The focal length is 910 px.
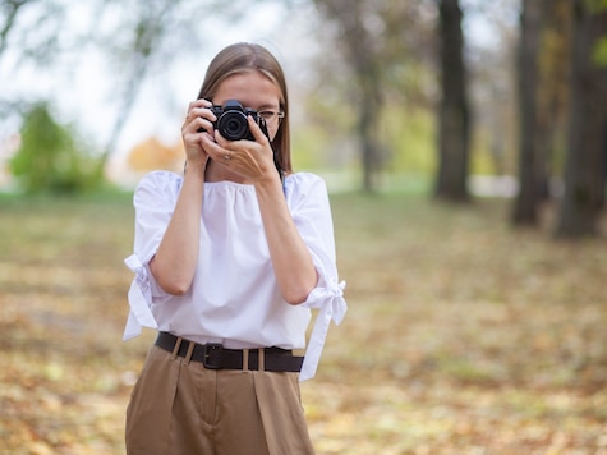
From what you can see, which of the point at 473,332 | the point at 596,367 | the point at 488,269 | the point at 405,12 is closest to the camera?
the point at 596,367

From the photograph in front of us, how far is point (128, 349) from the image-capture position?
339 inches

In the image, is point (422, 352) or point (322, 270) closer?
point (322, 270)

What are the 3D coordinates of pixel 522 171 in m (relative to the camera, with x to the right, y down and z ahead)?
(4.59, -1.17, 19.05)

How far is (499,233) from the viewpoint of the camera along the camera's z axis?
18.5m

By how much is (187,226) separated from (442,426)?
4484 mm

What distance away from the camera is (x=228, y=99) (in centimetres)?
242

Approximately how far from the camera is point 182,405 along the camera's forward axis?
2396mm

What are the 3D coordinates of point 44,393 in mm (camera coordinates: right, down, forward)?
(-1923, 1228, 6814)

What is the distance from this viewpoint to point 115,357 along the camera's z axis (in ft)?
27.1

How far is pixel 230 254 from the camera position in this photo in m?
2.40

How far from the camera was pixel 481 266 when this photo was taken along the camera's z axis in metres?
14.1

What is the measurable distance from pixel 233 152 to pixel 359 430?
4406mm

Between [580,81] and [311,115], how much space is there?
1207 inches

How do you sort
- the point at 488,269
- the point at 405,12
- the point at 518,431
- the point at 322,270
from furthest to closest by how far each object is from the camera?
the point at 405,12, the point at 488,269, the point at 518,431, the point at 322,270

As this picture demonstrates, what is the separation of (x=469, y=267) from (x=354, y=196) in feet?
56.1

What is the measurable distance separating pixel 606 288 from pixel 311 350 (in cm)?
963

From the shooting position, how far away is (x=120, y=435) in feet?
19.7

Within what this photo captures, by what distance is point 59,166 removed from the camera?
94.6ft

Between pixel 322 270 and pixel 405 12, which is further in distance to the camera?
pixel 405 12

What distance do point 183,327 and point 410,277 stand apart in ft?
36.4

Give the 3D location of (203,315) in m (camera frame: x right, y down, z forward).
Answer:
(-0.26, 0.23, 2.38)

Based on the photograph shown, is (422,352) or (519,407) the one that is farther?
(422,352)
